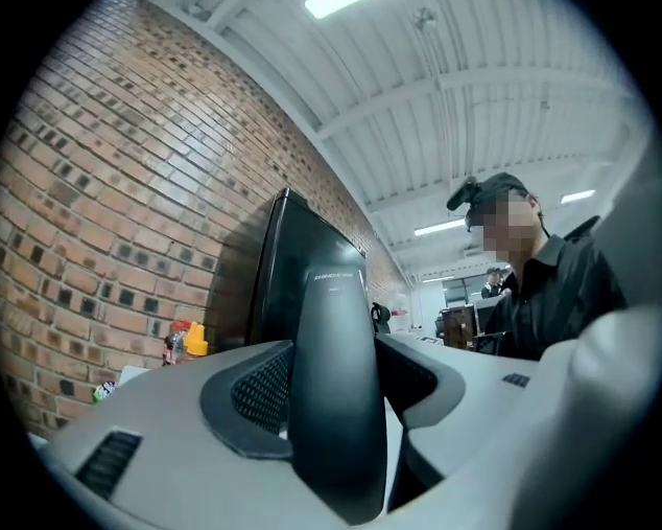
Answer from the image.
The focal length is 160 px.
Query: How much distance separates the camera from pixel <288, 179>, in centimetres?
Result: 90.9 centimetres.
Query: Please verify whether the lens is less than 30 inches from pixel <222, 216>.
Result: Yes.
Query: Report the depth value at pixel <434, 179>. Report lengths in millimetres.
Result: 2000 millimetres.
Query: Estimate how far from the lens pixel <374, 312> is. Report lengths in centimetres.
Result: 130.2 centimetres.
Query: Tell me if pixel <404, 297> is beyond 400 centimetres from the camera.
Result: No.
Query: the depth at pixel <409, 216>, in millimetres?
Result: 2907 millimetres.
